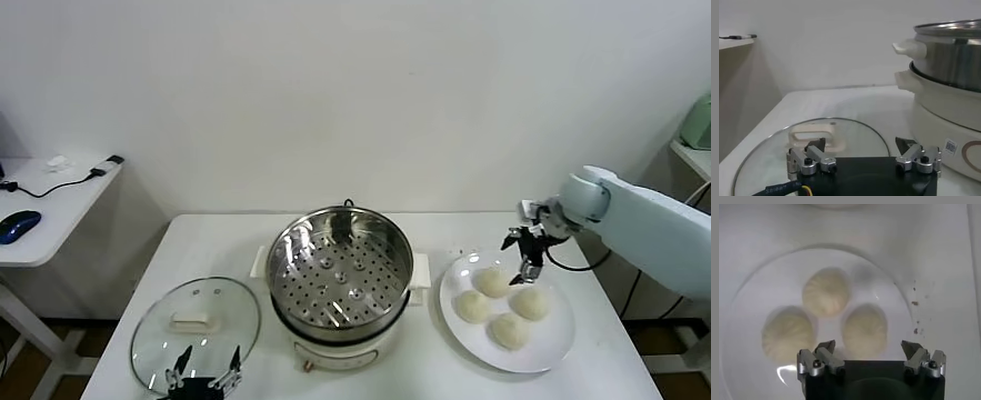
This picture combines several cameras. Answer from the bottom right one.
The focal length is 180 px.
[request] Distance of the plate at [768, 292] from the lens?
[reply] 30.3 cm
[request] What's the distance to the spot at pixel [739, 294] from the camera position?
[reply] 28.8 cm
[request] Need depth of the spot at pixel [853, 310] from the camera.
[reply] 32.8 cm
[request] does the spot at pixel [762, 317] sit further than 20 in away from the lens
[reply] no
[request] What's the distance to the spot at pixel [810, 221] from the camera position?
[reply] 34.2 cm
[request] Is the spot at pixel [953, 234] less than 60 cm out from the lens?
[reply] yes
